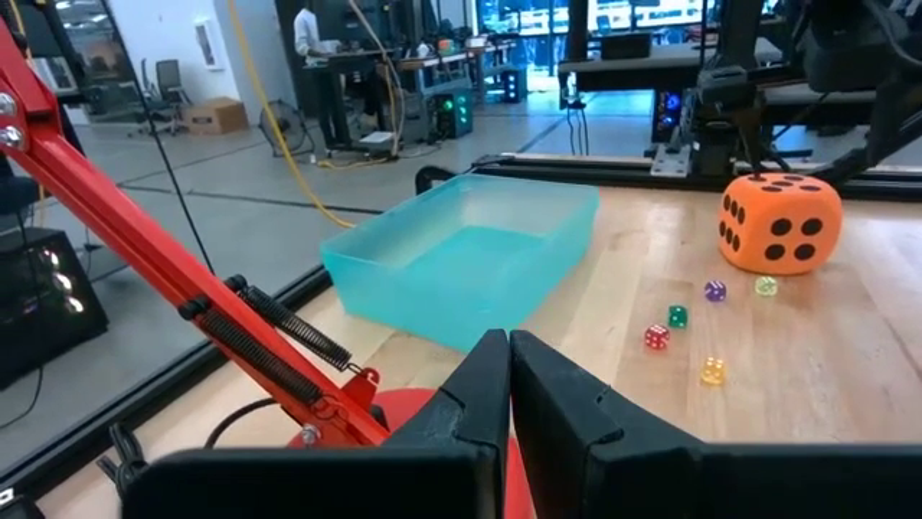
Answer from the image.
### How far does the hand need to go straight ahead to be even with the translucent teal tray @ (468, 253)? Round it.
42 centimeters

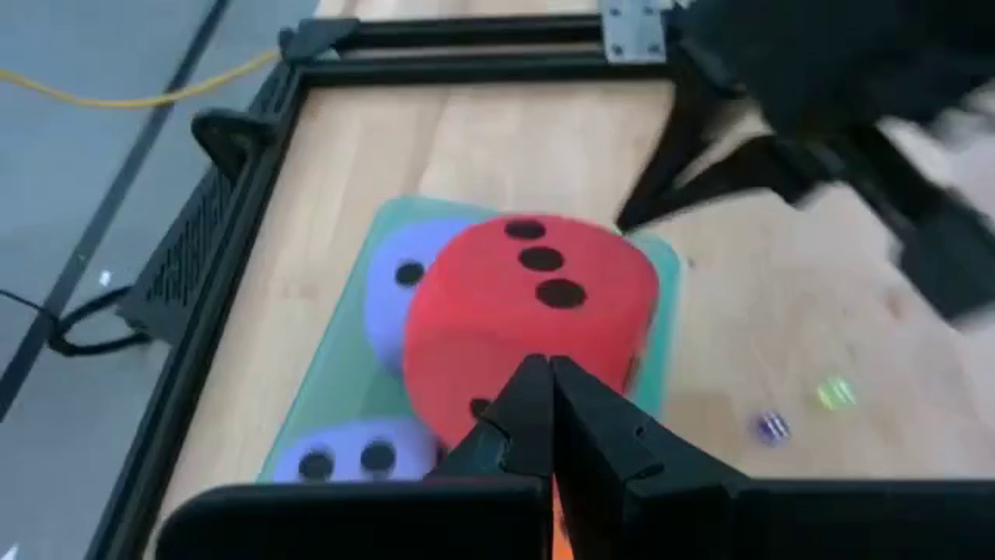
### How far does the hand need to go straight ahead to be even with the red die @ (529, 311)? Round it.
6 centimeters

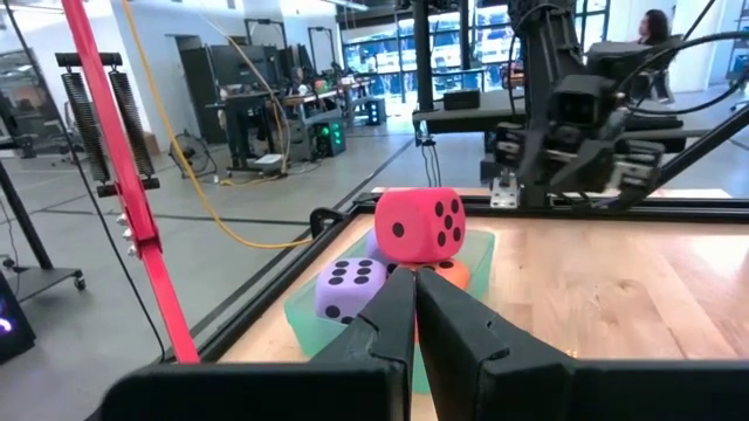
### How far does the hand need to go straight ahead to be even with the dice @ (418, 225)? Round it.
28 centimeters

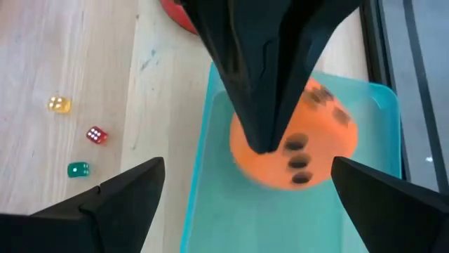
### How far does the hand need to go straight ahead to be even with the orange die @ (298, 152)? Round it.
5 centimeters

